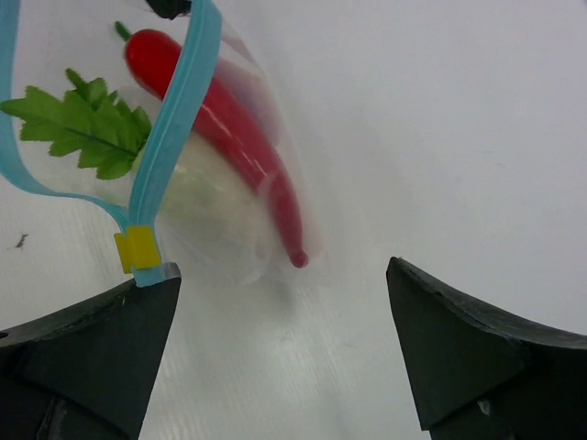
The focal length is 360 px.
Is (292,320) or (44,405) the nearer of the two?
(44,405)

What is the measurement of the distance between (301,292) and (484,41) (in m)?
0.332

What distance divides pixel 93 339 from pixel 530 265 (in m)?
0.389

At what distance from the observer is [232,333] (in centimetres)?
30.0

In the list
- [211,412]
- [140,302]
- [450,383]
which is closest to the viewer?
[450,383]

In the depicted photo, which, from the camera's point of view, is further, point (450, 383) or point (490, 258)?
point (490, 258)

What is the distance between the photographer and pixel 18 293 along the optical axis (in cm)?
27.9

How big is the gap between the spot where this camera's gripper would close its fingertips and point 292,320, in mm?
173

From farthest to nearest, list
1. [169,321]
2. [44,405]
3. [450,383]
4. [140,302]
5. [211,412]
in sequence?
[211,412] → [169,321] → [140,302] → [450,383] → [44,405]

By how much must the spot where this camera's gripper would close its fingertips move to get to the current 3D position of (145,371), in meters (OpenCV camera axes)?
(-0.043, 0.029, -0.032)

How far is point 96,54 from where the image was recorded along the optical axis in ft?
1.031

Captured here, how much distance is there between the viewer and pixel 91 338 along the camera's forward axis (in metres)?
0.085

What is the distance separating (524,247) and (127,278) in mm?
369

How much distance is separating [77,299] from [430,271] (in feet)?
0.996

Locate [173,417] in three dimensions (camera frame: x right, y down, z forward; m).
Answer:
(-0.096, 0.154, 0.283)

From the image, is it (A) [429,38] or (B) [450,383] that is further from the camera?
(A) [429,38]

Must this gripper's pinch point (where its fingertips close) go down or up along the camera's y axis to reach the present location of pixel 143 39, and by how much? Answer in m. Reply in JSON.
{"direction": "up", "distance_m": 0.120}

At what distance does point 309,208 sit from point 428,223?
0.380ft

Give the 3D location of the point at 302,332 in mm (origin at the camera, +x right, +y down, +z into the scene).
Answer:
(6, 94, 309)

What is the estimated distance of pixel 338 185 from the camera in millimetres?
335

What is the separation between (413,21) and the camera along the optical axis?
376mm

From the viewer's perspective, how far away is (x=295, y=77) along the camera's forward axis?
344 mm

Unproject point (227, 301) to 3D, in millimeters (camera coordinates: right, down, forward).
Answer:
(-56, 66, 303)

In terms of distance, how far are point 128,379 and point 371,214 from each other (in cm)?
26.5

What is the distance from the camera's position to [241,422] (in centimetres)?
29.1

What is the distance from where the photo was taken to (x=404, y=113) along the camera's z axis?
0.358m

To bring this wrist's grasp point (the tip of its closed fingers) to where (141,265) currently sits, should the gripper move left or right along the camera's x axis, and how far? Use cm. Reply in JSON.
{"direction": "left", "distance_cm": 4.8}
